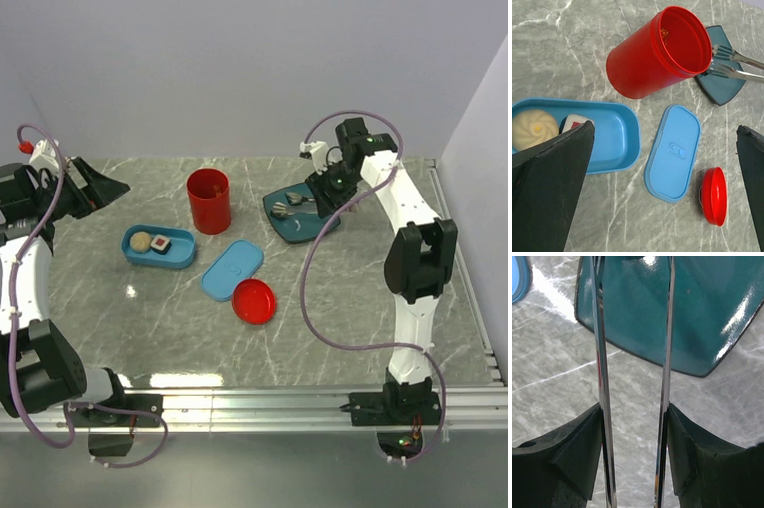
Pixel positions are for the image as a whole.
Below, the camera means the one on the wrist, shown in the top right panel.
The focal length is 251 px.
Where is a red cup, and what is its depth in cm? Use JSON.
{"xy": [656, 54], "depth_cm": 34.2}
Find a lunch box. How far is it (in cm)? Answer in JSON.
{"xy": [617, 137], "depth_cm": 41.6}
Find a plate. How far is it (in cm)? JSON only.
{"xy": [723, 87], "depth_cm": 63.1}
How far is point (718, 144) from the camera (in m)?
0.59
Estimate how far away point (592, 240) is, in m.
0.36
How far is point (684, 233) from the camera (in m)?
0.47
